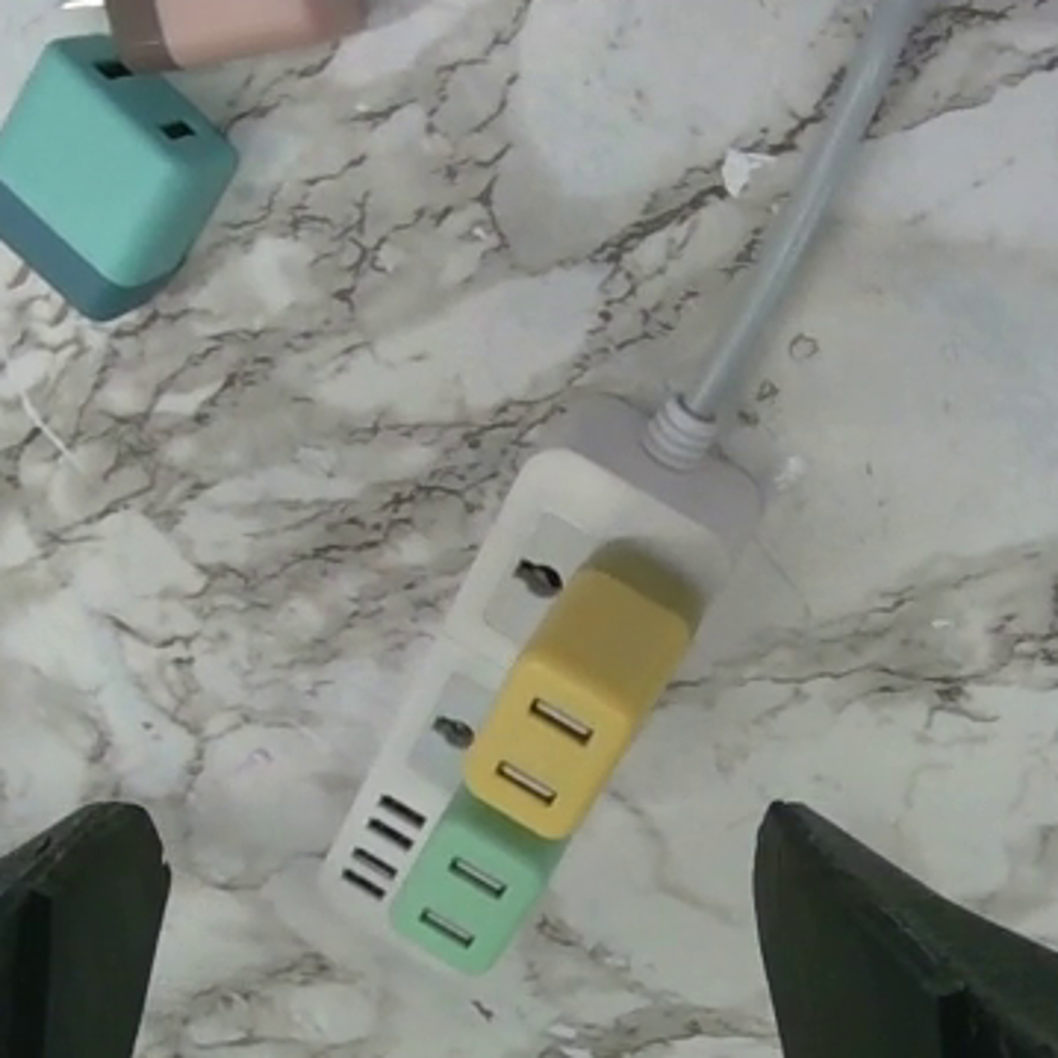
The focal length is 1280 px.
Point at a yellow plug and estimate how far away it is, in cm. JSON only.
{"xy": [596, 664], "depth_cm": 23.2}
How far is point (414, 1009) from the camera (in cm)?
41.2
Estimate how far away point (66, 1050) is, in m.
0.116
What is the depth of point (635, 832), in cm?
34.3
